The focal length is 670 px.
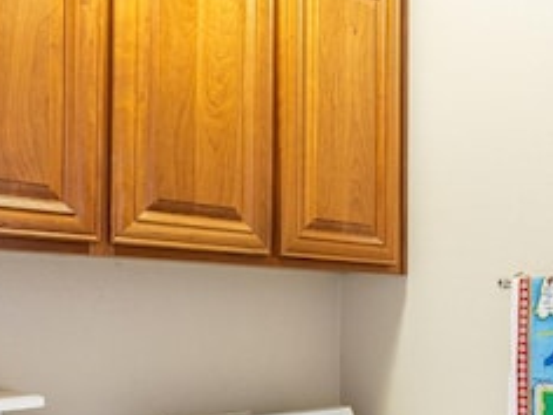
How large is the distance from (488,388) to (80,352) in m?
0.98

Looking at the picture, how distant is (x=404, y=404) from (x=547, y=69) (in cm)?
92

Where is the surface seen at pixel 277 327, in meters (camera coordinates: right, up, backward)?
(0.01, -0.35, -1.91)

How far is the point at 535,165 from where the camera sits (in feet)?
5.01

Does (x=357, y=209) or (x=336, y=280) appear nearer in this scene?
(x=357, y=209)

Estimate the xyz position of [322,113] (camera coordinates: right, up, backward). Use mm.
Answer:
(115, 214, -1660)

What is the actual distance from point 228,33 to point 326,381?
1044mm

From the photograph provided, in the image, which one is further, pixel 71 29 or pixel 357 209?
pixel 357 209

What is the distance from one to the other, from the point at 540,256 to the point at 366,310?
599mm

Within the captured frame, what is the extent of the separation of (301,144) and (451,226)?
1.46ft

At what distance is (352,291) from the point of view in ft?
6.63

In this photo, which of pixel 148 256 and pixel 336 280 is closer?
pixel 148 256

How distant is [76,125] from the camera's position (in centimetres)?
131

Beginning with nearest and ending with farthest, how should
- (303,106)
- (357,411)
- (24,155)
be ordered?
1. (24,155)
2. (303,106)
3. (357,411)

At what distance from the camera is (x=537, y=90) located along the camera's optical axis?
1.55m

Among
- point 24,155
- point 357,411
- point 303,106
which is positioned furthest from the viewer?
point 357,411

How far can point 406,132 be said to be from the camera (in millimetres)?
1855

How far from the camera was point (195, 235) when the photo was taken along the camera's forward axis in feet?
4.62

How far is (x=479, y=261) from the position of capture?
162 centimetres

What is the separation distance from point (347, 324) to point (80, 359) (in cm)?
81

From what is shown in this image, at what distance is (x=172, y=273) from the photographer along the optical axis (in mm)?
1747

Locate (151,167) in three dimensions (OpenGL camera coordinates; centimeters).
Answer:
(-24, 7, -138)

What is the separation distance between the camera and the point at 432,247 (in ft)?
5.75
